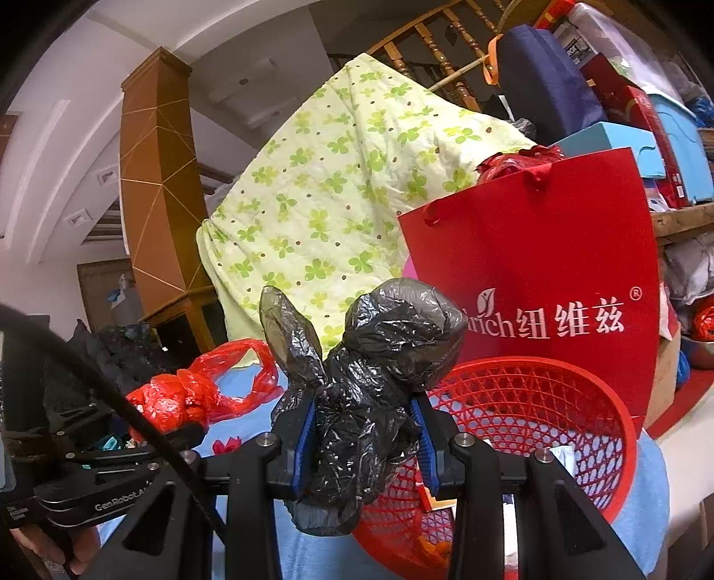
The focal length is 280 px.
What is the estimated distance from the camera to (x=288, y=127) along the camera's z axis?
43.69 inches

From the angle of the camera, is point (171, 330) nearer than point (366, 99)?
No

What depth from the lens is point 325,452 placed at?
91 millimetres

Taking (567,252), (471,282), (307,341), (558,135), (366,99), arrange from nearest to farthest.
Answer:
(307,341) → (567,252) → (471,282) → (558,135) → (366,99)

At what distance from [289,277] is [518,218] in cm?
105.8

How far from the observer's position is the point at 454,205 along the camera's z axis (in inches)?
10.27

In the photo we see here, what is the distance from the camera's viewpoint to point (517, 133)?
0.486 m

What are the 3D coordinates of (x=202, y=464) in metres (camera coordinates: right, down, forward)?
(-0.048, 0.046, 0.063)

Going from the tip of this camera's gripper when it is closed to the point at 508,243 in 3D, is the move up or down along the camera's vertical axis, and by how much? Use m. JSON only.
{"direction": "up", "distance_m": 0.106}

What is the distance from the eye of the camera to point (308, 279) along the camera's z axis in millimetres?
1159

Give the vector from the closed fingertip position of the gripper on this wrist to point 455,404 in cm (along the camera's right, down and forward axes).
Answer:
(10.8, 6.9, 16.4)

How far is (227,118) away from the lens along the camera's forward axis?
7.571 feet

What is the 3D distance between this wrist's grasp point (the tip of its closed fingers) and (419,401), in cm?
3.3

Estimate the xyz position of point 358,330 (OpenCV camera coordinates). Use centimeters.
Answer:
(-0.1, 0.7, 11.2)

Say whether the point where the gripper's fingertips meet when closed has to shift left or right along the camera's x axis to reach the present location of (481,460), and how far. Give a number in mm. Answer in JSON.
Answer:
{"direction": "right", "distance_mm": 32}

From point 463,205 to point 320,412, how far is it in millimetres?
245

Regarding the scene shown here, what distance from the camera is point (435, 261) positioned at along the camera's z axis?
34.1 centimetres

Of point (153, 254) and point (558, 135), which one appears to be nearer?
point (558, 135)

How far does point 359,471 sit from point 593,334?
267mm

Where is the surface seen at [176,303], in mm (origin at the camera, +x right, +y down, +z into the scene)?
(-879, -48, 1078)

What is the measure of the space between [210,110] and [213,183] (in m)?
1.668

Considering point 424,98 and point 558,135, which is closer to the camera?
point 558,135

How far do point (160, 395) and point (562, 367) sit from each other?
338 millimetres

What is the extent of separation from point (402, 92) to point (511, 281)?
3.461 ft

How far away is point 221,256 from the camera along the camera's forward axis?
118.8cm

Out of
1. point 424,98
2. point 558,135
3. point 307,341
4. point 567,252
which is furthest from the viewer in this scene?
point 424,98

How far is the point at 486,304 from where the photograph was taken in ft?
0.959
